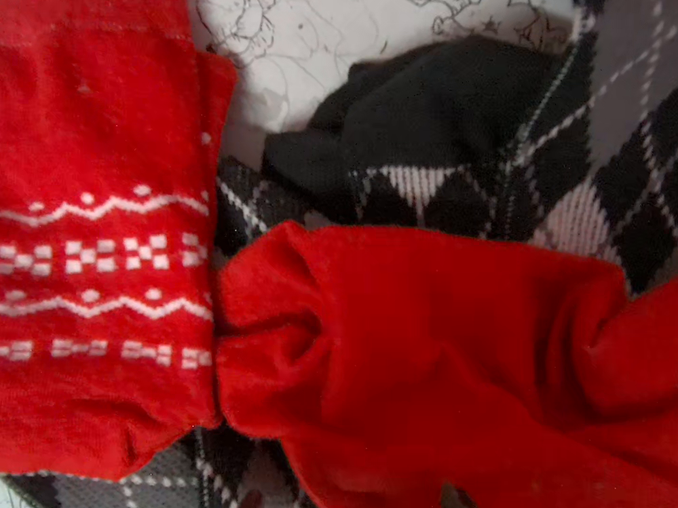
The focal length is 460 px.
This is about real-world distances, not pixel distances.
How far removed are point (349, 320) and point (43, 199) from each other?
9.0 cm

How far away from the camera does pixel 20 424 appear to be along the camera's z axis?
4.31 inches

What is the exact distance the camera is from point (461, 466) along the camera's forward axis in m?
0.100

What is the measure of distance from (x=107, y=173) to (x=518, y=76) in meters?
0.104

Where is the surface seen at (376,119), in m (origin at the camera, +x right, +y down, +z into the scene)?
(0.009, -0.030, 0.111)

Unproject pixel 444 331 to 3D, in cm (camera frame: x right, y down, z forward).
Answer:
(2.4, 1.6, 10.3)

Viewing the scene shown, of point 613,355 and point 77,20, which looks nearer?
point 613,355

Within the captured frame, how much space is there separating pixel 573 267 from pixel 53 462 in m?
0.131

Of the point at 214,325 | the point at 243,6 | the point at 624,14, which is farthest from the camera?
the point at 243,6

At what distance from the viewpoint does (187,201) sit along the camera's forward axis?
120 mm

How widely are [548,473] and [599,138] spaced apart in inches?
2.89

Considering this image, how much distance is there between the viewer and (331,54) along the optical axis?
142 mm

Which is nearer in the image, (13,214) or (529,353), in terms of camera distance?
(529,353)

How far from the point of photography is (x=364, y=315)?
3.95 inches

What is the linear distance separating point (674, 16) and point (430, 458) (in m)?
0.104

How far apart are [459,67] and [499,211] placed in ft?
0.110

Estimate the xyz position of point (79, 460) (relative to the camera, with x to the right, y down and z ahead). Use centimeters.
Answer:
(-6.2, 4.6, 11.1)

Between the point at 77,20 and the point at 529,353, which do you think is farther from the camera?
the point at 77,20

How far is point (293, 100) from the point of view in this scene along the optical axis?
0.478 ft

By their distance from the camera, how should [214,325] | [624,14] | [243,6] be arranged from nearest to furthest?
1. [624,14]
2. [214,325]
3. [243,6]

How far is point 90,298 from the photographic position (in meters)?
0.120

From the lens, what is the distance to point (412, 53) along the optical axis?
0.119 m

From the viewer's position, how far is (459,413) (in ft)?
0.330
